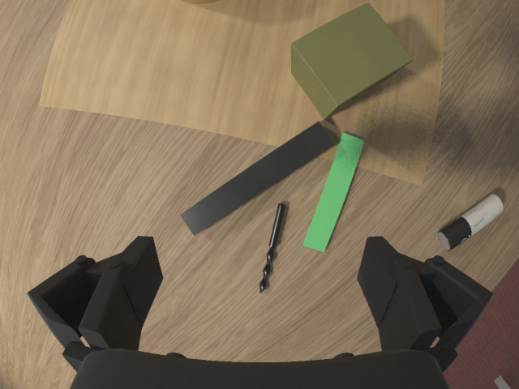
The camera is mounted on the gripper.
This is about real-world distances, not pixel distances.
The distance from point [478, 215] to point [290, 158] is 17.3 cm.
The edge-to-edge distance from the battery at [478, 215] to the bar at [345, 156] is 9.4 cm.
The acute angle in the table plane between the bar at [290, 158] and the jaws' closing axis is 34°.
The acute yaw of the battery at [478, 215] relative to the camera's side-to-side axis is 29°.
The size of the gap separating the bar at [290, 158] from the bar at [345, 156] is 0.5 cm.
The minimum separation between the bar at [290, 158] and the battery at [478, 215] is 12.1 cm.
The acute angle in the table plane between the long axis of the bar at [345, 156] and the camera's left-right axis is 73°.
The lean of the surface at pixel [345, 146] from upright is 90°.
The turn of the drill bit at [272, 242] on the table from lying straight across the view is 78°.
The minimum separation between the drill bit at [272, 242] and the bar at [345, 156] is 2.2 cm.
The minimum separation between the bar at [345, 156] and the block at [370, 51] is 1.6 cm.
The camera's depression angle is 78°.
